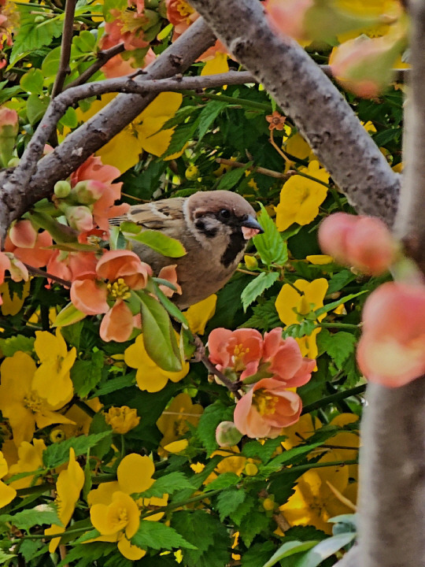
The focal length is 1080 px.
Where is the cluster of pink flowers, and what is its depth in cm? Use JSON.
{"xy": [261, 379], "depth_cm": 48.9}
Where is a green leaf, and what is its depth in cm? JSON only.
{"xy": [159, 335], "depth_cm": 44.2}
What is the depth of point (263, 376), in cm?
49.2
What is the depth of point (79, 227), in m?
0.441
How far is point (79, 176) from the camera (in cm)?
46.1
